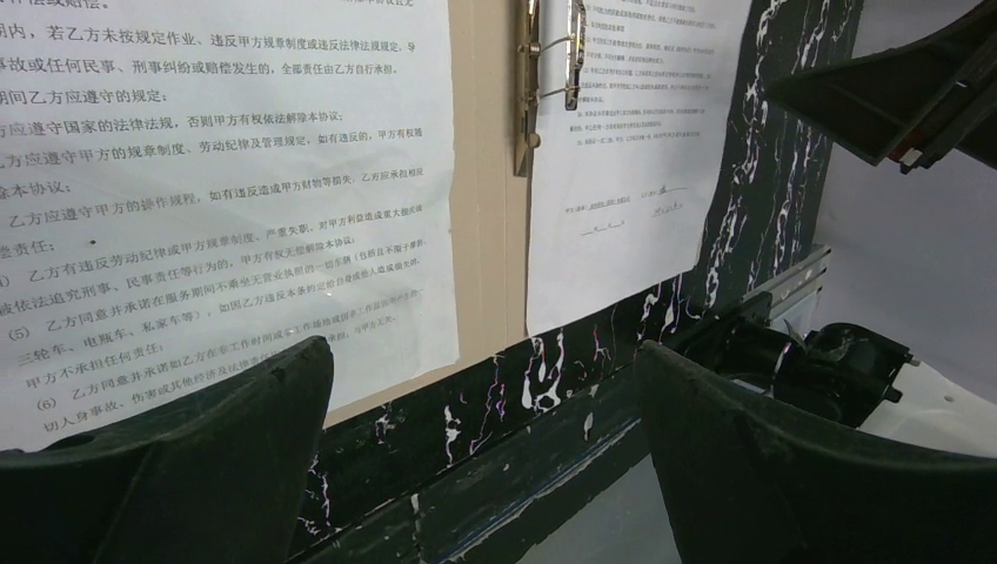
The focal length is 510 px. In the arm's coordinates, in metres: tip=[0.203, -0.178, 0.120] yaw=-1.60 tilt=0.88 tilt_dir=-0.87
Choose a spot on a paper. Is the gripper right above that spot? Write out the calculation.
Paper: at (226, 128)
Spot straight below the gripper: (325, 268)
Error right in the picture: about -0.031 m
Error up in the picture: about 0.059 m
Picture right, in the arm's axes = (cos(yaw), sin(yaw)) = (cos(-1.60), sin(-1.60)) = (-0.029, -1.000)
Picture up, in the arm's axes = (-sin(yaw), cos(yaw)) = (1.000, -0.029)
Move = error right * picture right + error up * picture up = -0.031 * (-0.029, -1.000) + 0.059 * (1.000, -0.029) = (0.060, 0.029) m
Goal = tip + move = (0.203, -0.178) + (0.060, 0.029) = (0.263, -0.149) m
Distance to move = sqrt(0.060^2 + 0.029^2) = 0.067 m
Lined up (within 0.02 m)? 0.067 >= 0.02, so no
